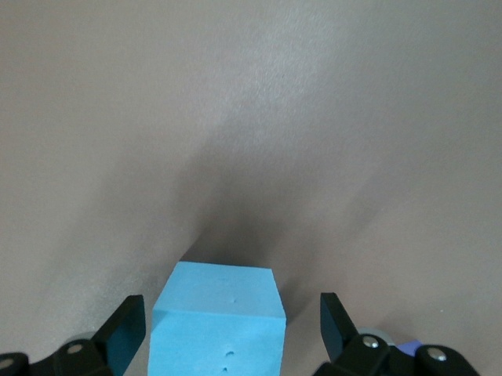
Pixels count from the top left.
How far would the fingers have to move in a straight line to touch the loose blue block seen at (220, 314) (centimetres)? approx. 3.0 cm
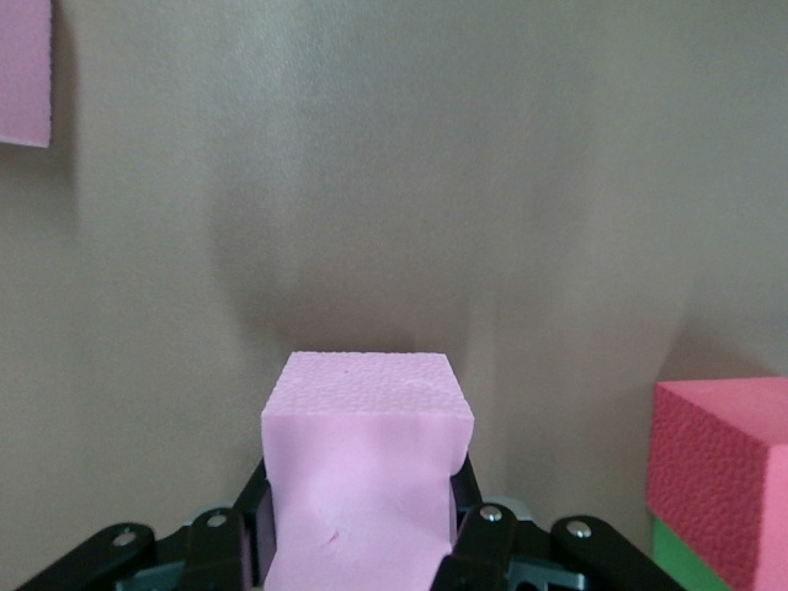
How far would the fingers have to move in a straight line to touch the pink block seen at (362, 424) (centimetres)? approx. 4.3 cm
